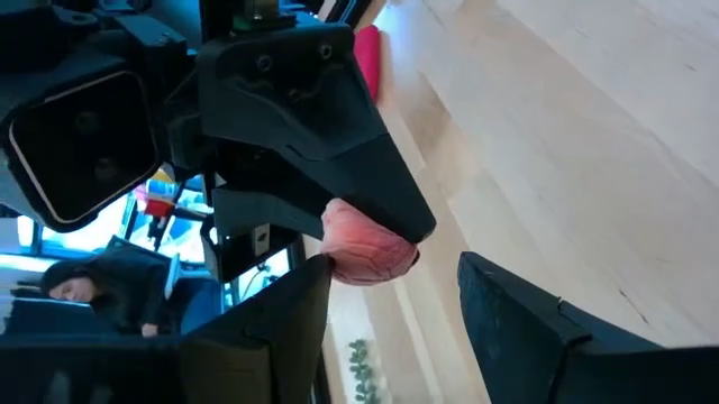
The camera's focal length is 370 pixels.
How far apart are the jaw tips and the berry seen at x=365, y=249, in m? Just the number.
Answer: 0.011
